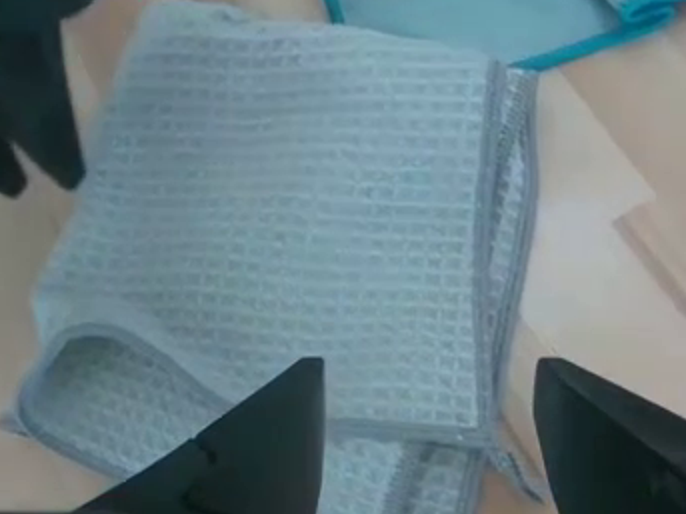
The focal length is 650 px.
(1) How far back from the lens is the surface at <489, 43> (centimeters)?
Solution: The surface at <489, 43> sits about 27.5 centimeters away.
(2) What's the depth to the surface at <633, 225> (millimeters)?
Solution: Around 246 millimeters.
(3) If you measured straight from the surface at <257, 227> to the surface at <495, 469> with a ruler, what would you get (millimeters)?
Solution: I get 130 millimeters.
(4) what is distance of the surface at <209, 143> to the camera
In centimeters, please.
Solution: 27.3 centimeters, roughly.
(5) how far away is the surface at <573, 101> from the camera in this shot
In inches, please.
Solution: I'd say 10.3 inches.
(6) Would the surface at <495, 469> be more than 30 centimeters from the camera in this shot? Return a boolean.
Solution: false
